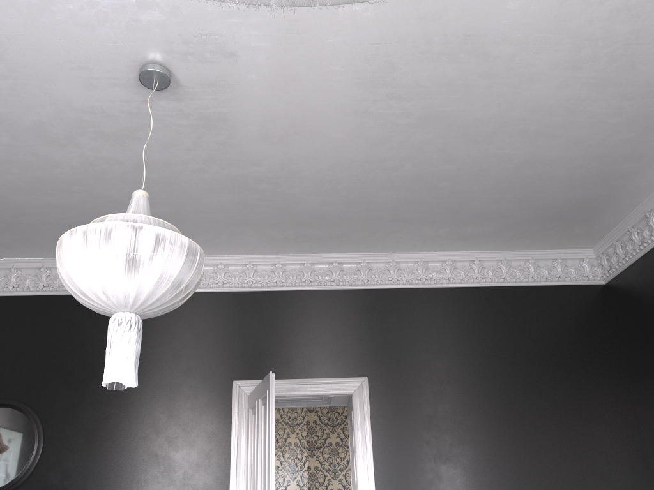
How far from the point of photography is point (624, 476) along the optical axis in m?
5.61

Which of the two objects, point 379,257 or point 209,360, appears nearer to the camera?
point 209,360

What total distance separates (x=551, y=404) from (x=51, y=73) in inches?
213

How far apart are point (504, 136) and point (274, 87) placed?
187cm

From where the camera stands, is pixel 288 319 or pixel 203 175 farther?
pixel 288 319

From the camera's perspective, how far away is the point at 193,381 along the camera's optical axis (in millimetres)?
5832

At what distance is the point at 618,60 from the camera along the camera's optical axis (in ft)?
12.3

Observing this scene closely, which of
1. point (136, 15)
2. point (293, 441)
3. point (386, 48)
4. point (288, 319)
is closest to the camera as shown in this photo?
point (136, 15)

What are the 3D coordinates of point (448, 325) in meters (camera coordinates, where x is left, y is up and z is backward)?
(-1.33, -0.75, -6.20)

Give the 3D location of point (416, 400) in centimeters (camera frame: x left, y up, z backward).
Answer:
(-93, -149, -584)

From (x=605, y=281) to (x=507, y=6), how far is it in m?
4.15

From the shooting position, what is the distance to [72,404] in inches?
224

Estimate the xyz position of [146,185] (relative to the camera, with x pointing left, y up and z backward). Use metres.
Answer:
(1.57, 0.62, -4.93)

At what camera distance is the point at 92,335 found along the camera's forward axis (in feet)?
19.7

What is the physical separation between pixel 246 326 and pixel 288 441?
8737 millimetres

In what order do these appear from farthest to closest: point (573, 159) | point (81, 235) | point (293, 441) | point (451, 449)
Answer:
point (293, 441) > point (451, 449) > point (573, 159) > point (81, 235)

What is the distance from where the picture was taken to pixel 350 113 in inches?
163

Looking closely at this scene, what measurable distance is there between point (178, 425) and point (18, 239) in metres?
2.50

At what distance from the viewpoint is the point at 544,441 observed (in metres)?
5.72

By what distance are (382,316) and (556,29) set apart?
11.5 ft

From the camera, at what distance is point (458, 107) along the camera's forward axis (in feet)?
13.6

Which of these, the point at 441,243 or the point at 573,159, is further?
the point at 441,243

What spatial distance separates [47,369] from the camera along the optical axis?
5.82 metres
